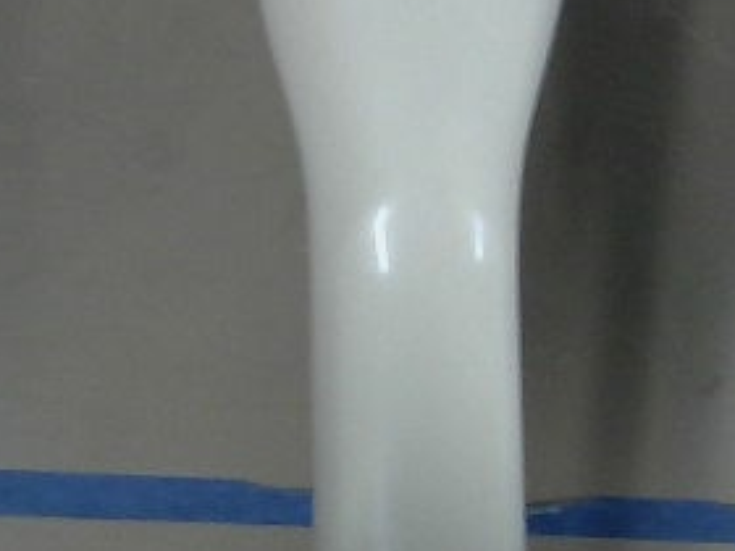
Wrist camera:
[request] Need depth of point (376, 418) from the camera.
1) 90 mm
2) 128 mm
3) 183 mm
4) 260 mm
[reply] 2
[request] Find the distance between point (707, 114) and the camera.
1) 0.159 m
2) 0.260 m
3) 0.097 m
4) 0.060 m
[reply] 2
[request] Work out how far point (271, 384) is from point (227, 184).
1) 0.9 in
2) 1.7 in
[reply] 2
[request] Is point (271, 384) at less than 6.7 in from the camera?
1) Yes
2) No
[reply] 2
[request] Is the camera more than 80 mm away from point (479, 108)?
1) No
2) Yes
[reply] 2
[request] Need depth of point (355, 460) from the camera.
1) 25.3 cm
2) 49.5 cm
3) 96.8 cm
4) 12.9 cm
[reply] 4
